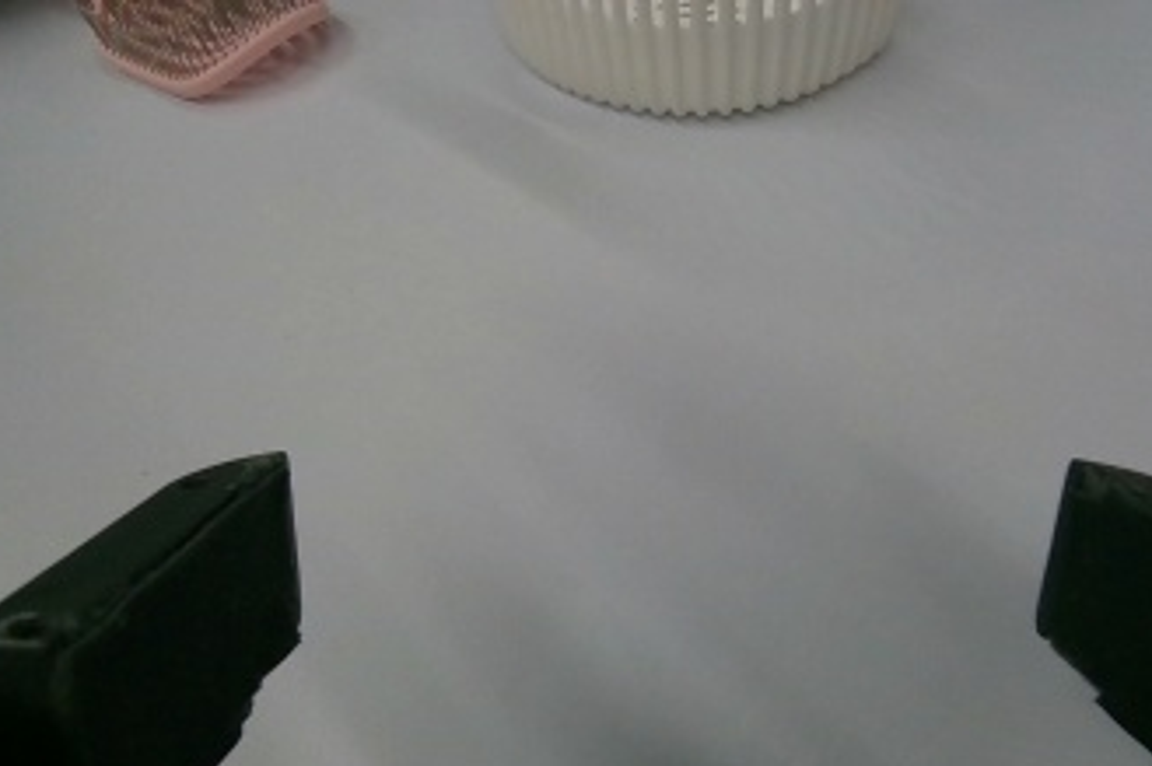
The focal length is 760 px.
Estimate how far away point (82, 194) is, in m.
0.27
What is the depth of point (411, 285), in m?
0.21
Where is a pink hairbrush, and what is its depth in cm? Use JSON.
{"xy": [180, 43], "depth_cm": 30.3}
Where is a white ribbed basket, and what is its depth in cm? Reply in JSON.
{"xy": [667, 57], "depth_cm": 22.5}
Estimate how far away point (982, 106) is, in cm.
22.6
